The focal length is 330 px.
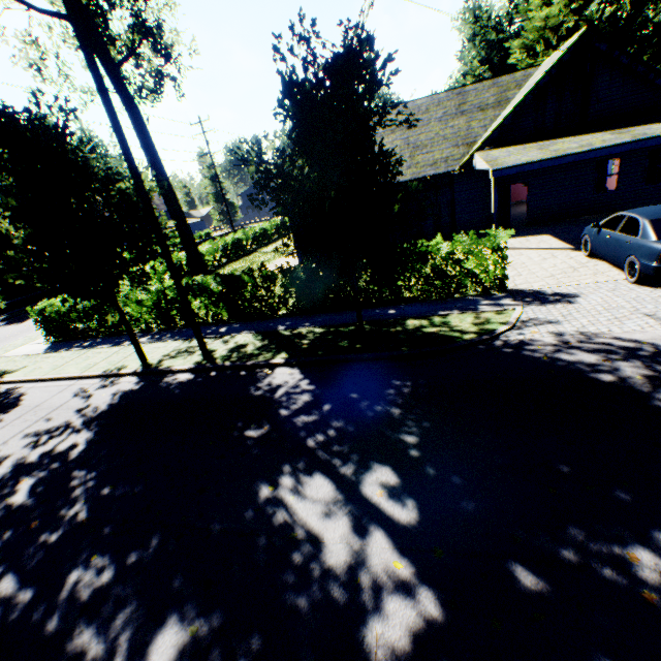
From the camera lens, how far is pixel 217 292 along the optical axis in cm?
1167

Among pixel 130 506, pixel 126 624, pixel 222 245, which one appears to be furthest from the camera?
pixel 222 245

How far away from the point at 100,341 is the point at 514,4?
7401 cm

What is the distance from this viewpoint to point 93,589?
4.00m

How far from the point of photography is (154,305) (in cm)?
1263

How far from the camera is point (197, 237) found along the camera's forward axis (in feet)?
171

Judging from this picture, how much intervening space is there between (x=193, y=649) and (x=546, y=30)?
58.5 metres

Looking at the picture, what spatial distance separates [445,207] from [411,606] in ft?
61.1

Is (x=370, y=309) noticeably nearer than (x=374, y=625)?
No

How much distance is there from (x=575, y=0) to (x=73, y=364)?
56.0 metres

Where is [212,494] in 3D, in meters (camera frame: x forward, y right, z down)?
(5.01, -1.79, 2.48)

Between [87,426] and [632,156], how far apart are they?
2378cm

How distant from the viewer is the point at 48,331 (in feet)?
47.0

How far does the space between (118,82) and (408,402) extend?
49.8ft

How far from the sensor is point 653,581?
3004mm

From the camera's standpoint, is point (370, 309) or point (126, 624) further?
point (370, 309)

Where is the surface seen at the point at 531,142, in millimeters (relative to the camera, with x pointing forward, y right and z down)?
(15430, 9378, -8800)

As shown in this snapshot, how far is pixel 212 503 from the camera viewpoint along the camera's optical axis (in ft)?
15.9

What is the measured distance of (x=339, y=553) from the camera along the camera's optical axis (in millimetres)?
3818

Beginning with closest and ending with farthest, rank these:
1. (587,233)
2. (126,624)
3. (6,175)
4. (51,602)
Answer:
(126,624) → (51,602) → (6,175) → (587,233)

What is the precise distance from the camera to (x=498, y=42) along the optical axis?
173 feet

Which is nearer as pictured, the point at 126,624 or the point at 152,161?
the point at 126,624

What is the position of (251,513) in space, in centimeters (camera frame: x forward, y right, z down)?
(454, -109, 252)
